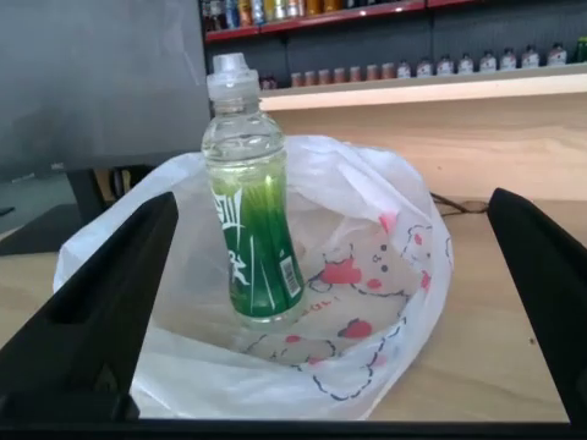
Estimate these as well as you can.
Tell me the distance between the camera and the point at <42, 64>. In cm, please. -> Maybe 59.1 cm.
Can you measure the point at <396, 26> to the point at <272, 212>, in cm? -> About 171.8 cm.
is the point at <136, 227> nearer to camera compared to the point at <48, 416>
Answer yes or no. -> no
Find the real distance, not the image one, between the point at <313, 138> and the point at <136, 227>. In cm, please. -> approx 34.9 cm
